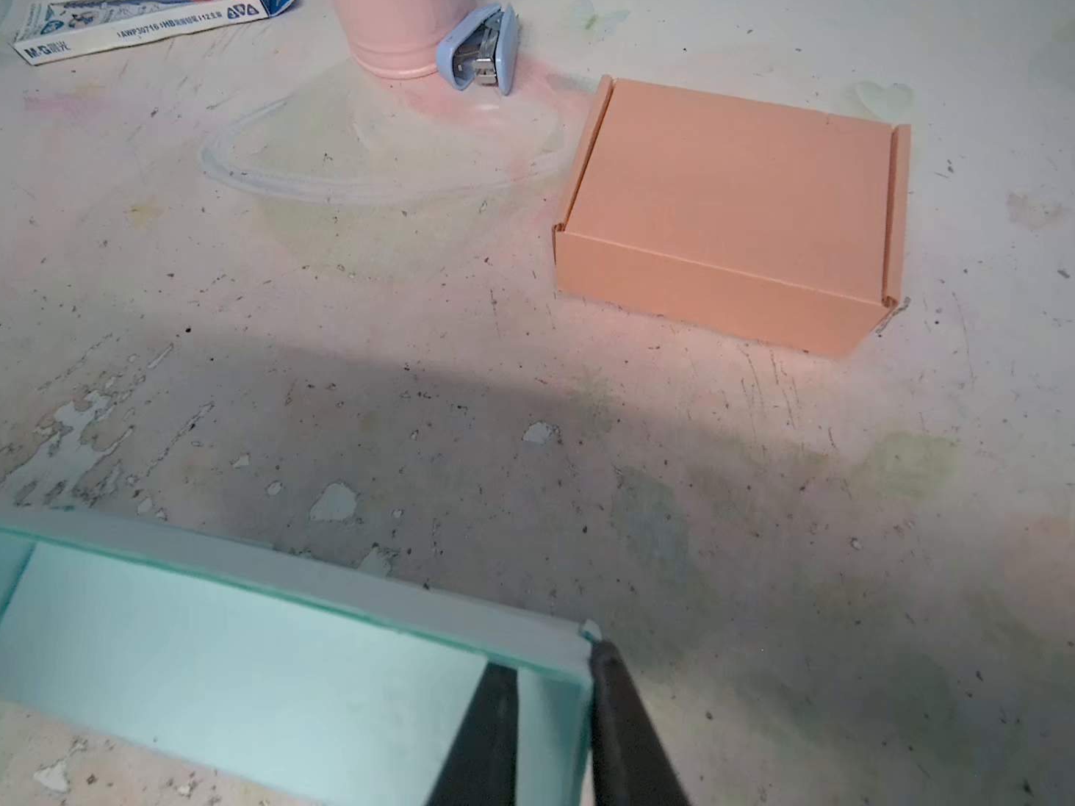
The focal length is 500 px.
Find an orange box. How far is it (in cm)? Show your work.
Position in the image: (732, 210)
Opposite edges: (564, 190), (903, 246)
Apparent span = √((903 − 564)² + (246 − 190)²) = 344 px
Real span ≈ 15.3 cm
Depth = focal length × real span ÷ apparent span = 500 × 15.3 ÷ 344 = 22.2 cm
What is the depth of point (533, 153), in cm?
31.1
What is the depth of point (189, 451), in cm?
25.2
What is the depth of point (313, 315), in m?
0.277
